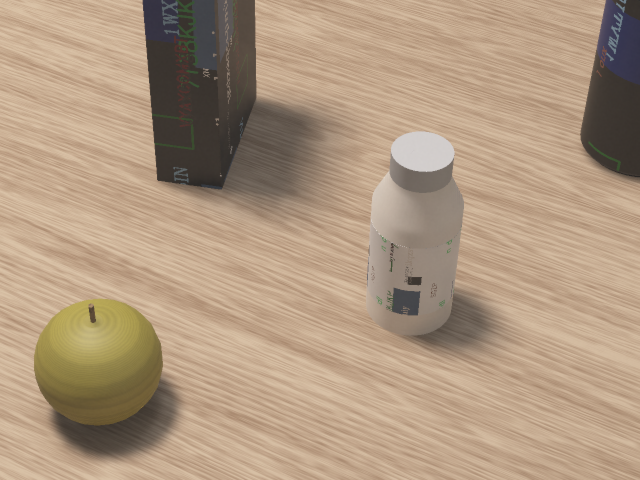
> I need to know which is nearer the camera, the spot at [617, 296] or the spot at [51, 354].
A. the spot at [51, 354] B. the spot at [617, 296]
A
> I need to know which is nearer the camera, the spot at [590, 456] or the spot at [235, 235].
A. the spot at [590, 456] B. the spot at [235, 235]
A
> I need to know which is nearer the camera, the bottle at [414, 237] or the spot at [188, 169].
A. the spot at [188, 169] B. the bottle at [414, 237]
B
